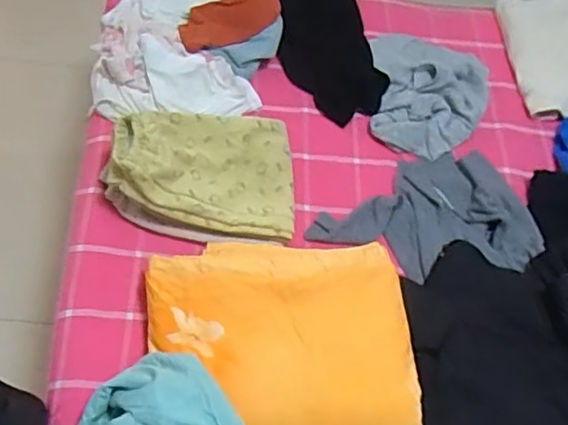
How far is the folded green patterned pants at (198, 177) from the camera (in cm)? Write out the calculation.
Edge pixels: (101, 173), (293, 183)
Actual size ≈ 31.2 cm
Size in pixels = √((293 - 101)² + (183 - 173)²) = 192 px
Focal length ≈ 610 px
Distance from the camera = focal length · actual size / size in pixels = 610 · 31.2 / 192 = 99.1 cm
